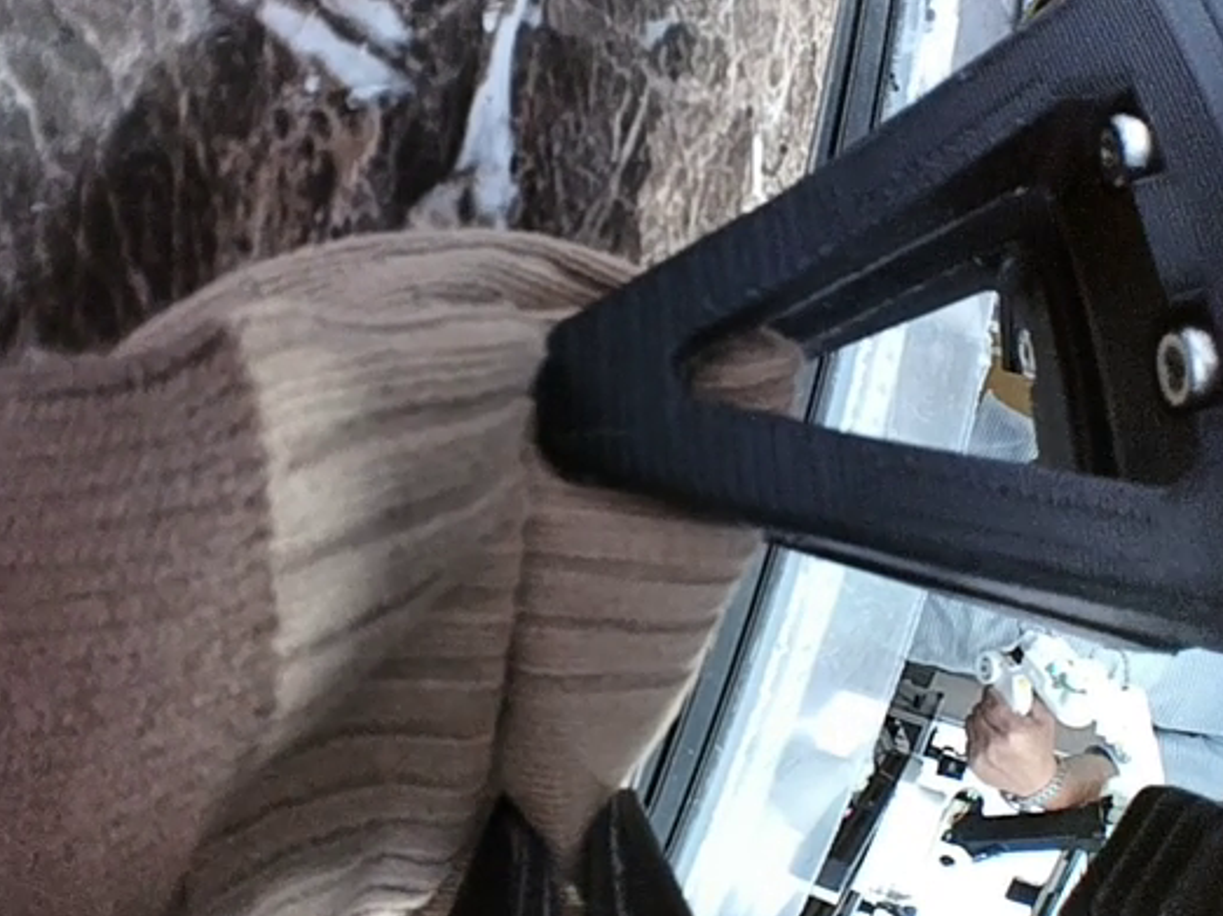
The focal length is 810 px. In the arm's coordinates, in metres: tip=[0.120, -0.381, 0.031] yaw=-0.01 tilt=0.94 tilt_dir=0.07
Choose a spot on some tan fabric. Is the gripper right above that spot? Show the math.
Tan fabric: pixel (207, 621)
Going straight down, the gripper lands at: (461, 759)
Offset right in the picture ≈ -0.034 m
Offset up in the picture ≈ 0.049 m
Picture right, in the arm's axes = (cos(yaw), sin(yaw)) = (cos(-0.01), sin(-0.01)) = (1.000, -0.010)
Picture up, in the arm's axes = (-sin(yaw), cos(yaw)) = (0.010, 1.000)
Move = offset right × picture right + offset up × picture up = -0.034 × (1.000, -0.010) + 0.049 × (0.010, 1.000) = (-0.034, 0.049) m
Goal = tip + move = (0.120, -0.381) + (-0.034, 0.049) = (0.086, -0.332) m
Distance to move = √((-0.034)² + 0.049²) = 0.060 m
Lined up (within 0.02 m)? 0.060 ≥ 0.02, so no
